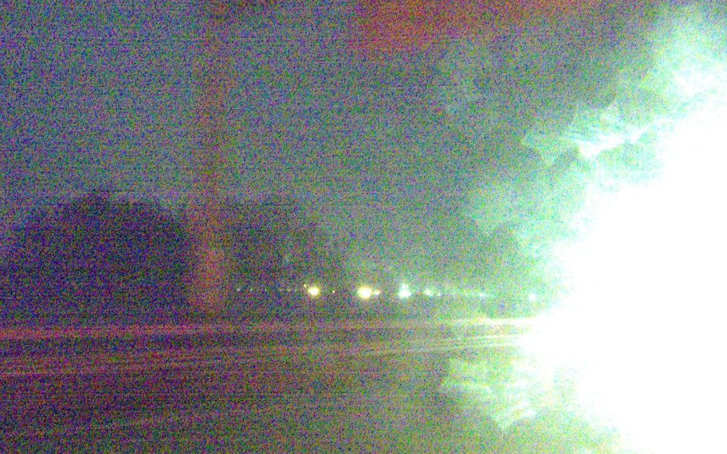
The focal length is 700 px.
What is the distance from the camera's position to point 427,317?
57.9 ft

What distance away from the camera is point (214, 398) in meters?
11.2

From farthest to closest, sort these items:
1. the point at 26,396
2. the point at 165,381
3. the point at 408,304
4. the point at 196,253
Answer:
the point at 408,304 > the point at 196,253 > the point at 165,381 > the point at 26,396

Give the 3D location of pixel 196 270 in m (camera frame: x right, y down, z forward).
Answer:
(-3.17, 0.79, 12.97)

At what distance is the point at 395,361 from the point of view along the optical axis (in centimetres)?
1477

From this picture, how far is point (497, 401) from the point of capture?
1107cm

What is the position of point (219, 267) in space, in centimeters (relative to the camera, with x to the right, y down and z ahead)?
(-277, 73, 1327)

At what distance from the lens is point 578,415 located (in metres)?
9.67

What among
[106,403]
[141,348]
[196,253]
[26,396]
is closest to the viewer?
[26,396]

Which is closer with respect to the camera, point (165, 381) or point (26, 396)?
point (26, 396)

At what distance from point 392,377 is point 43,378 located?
6982 millimetres

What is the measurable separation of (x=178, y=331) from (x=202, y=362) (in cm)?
66

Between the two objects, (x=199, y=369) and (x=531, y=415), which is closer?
(x=531, y=415)

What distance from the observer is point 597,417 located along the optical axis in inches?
379

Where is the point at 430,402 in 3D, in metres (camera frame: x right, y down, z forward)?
(1.00, 2.58, 10.80)

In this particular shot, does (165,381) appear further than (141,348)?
Yes

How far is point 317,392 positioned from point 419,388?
1.95m

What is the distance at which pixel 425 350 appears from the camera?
16.4m

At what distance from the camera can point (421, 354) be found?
16.1 m

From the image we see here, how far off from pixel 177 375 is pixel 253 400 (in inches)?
54.0

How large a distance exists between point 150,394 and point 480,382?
6336 millimetres

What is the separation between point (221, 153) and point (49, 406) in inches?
235

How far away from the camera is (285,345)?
41.9 ft
